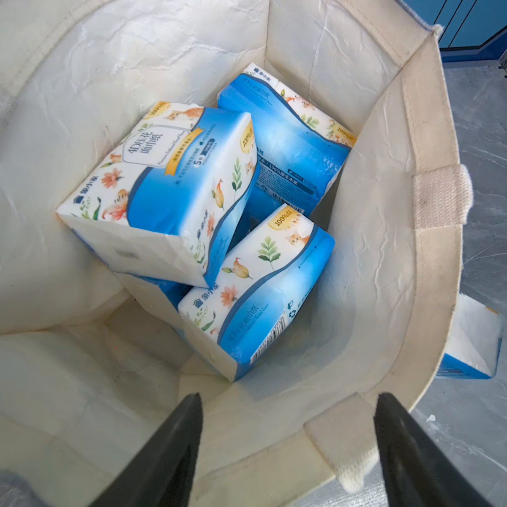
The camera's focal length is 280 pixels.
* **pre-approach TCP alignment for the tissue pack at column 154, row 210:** Left 8.6cm, up 2.8cm.
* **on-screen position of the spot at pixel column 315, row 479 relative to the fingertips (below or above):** Below.
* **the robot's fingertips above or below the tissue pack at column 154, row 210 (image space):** Below.
